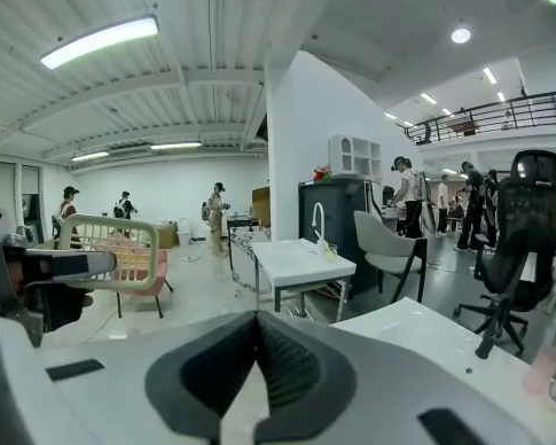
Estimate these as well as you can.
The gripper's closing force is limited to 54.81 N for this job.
(1) Which is closest to the camera between the surface at 327,258 and the surface at 389,217?
Solution: The surface at 327,258 sits closer.
(2) Please report the distance between the lens and the surface at 147,185.
Solution: About 3.80 meters.
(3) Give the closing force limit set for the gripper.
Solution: 54.81 N
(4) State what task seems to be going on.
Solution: Handling a slotted plastic basket
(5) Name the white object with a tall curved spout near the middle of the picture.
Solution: It is a sink with a faucet.
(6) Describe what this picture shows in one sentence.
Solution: A wide fisheye view of a bright indoor workspace, with a gripper-like device at the bottom, a basket with slotted sides on the left, a white sink, chairs and several people standing in the background.
(7) The point @ 115,250 vs the surface at 266,271, which is nearer the lens?
Solution: Closer: the point @ 115,250
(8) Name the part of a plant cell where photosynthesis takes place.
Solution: The chloroplast
